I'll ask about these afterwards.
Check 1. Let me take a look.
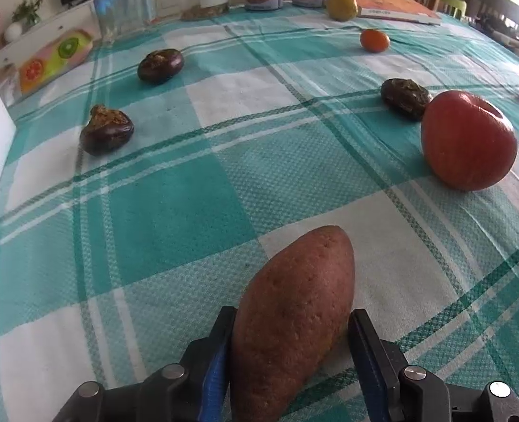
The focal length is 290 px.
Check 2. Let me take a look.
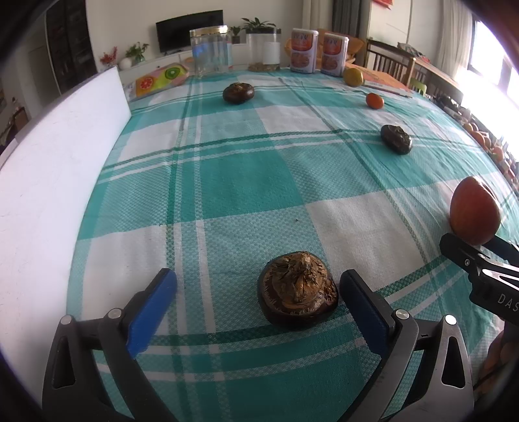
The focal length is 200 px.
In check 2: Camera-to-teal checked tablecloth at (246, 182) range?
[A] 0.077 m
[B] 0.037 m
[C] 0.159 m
C
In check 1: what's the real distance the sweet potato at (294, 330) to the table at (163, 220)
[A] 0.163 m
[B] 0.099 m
B
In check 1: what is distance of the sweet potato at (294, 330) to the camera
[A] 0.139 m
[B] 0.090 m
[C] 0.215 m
B
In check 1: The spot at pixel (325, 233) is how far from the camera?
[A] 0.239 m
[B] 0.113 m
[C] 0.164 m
B
